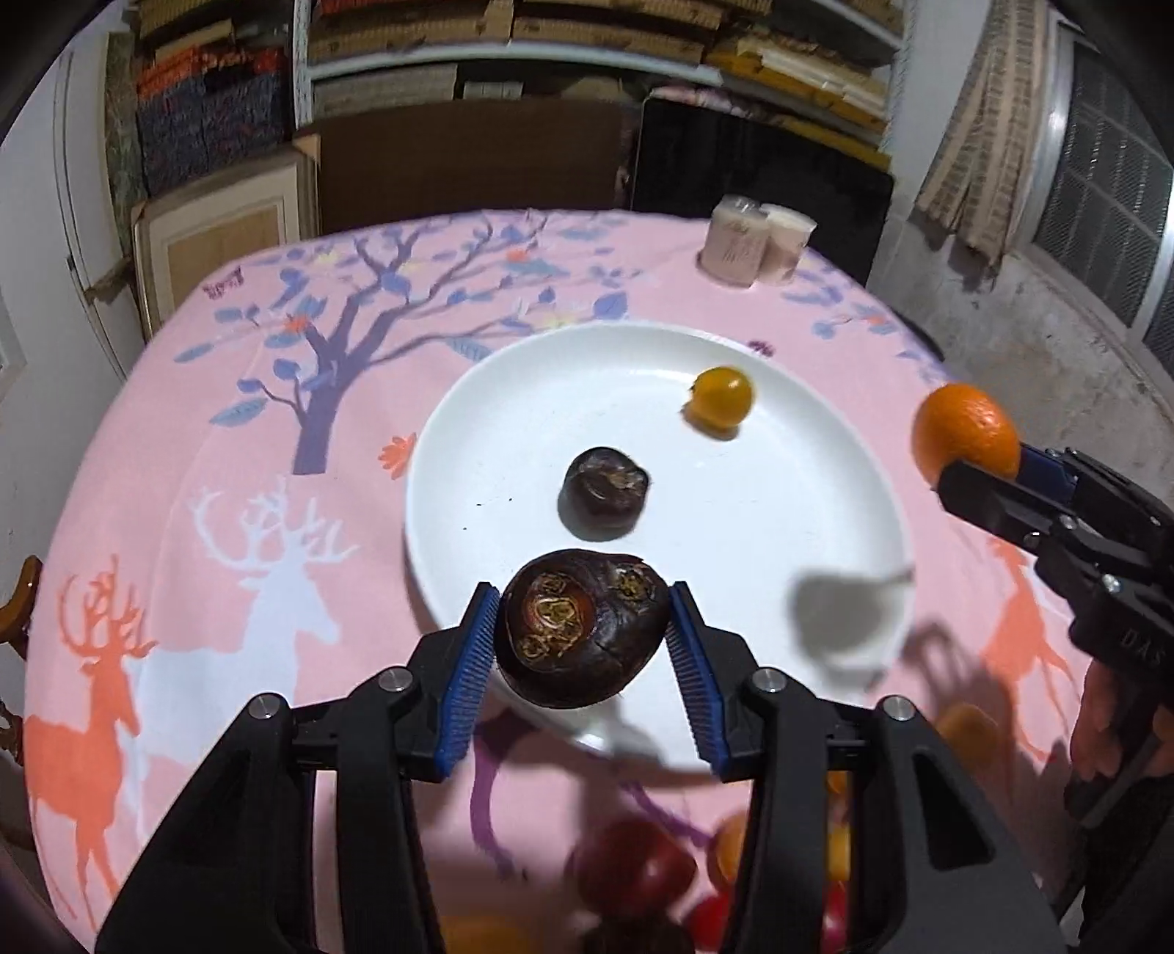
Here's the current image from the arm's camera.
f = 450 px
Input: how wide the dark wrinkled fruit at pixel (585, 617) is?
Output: 4.1 cm.
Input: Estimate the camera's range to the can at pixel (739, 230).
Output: 39.0 cm.
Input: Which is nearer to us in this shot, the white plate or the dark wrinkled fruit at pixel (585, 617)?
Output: The dark wrinkled fruit.
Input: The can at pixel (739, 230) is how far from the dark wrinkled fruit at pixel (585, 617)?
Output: 44.1 cm.
